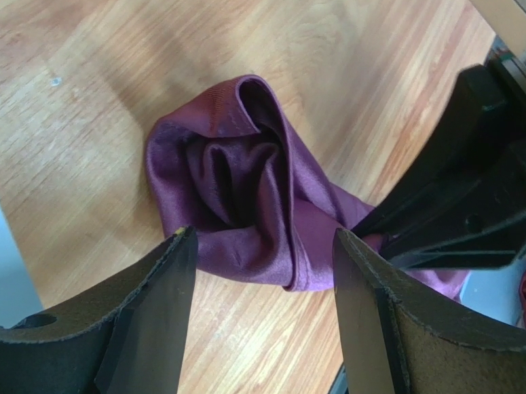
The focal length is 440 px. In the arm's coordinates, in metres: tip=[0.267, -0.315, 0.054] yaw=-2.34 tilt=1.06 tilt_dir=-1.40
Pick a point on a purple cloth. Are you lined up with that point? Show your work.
Purple cloth: pixel (241, 185)
Going straight down, the gripper lands at: (211, 229)
Error right in the image ≈ 0.019 m
Error up in the image ≈ 0.015 m
Image right, in the arm's axes = (cos(yaw), sin(yaw)) = (cos(-2.34), sin(-2.34)) = (-0.696, -0.718)
Image up, in the arm's axes = (-sin(yaw), cos(yaw)) = (0.718, -0.696)
Move = error right * image right + error up * image up = 0.019 * (-0.696, -0.718) + 0.015 * (0.718, -0.696) = (-0.002, -0.024) m
Goal = tip + move = (0.267, -0.315) + (-0.002, -0.024) = (0.265, -0.339) m
Length of the move = sqrt((-0.002)^2 + (-0.024)^2) = 0.024 m
Lined up (within 0.02 m)? 0.024 >= 0.02, so no
